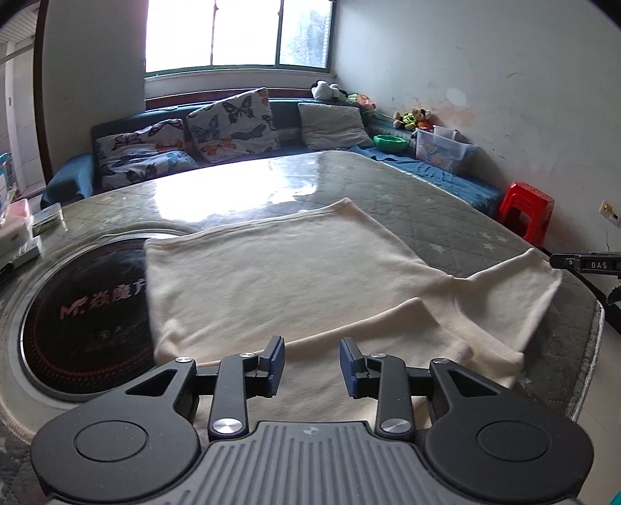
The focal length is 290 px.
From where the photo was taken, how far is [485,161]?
177.6 cm

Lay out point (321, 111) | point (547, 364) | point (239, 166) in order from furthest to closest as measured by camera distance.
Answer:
1. point (321, 111)
2. point (239, 166)
3. point (547, 364)

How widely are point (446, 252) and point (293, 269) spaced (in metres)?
0.20

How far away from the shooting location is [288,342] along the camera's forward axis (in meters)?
0.21

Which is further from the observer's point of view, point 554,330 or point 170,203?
point 170,203

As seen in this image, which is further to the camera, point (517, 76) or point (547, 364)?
point (517, 76)

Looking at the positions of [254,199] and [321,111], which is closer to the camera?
[254,199]

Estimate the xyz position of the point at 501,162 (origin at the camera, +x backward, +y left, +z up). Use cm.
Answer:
(-166.6, -139.2, 81.0)

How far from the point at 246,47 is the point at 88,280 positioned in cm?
304.9

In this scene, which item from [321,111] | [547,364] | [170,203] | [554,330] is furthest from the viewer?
[321,111]

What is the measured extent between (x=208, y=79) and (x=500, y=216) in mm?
2678

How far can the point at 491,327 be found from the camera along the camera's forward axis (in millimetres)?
236

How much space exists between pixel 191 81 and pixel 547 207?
9.768ft

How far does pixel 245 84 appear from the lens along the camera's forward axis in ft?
7.65

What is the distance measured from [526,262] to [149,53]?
3.05 meters

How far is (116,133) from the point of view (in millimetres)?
1400

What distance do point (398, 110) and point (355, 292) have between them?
2661 mm

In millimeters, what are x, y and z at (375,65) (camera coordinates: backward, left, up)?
(-2273, -631, 2075)

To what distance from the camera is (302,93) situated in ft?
7.83

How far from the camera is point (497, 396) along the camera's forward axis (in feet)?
0.21

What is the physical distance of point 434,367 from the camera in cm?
9.2

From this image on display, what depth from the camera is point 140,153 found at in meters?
1.42

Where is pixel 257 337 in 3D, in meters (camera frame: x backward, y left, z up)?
(-0.215, 0.042, -0.050)
